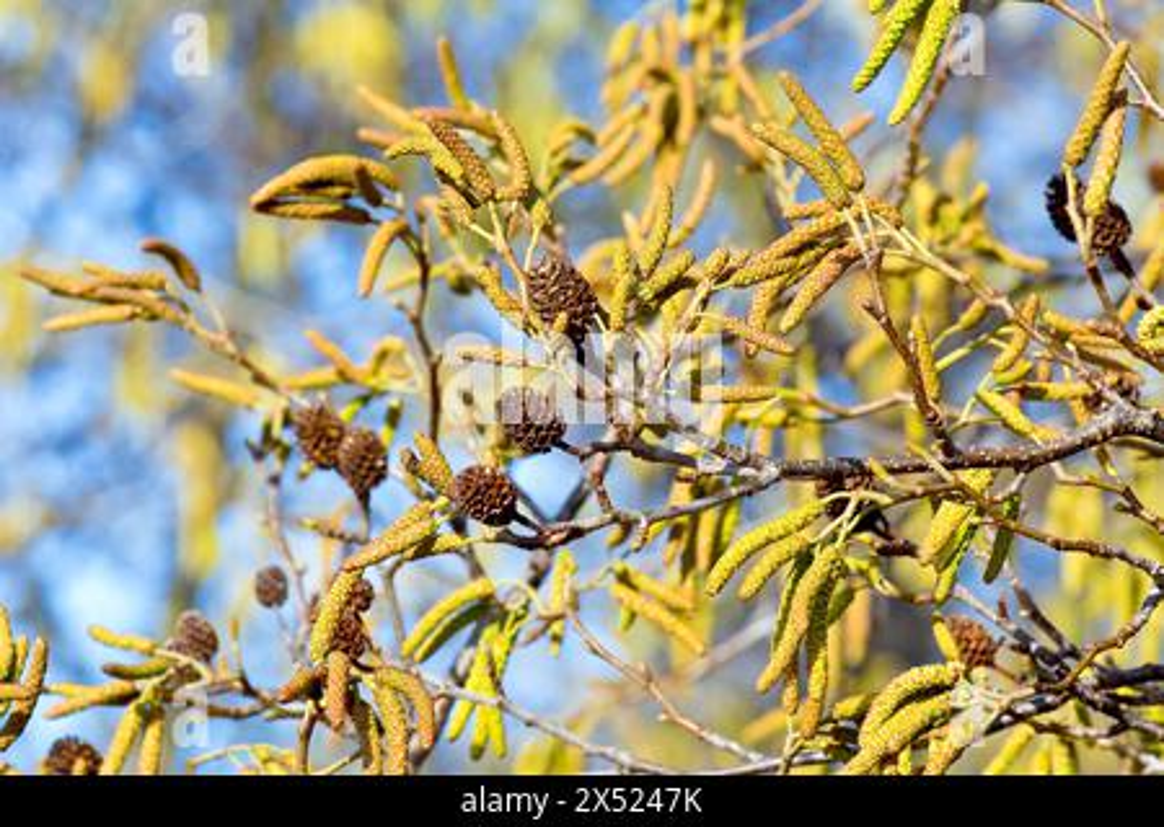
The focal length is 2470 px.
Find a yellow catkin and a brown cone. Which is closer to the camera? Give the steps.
Yellow catkin: at (319, 177), depth ~ 60.6 cm
Brown cone: at (562, 295), depth ~ 49.1 cm
Depths: 49.1 < 60.6
Closer: brown cone
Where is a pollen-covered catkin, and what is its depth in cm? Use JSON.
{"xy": [803, 613], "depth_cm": 50.9}
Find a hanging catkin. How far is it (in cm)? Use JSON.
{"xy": [1098, 107], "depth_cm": 51.0}
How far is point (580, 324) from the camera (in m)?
0.49
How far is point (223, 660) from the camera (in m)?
0.62
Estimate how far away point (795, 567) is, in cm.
52.3
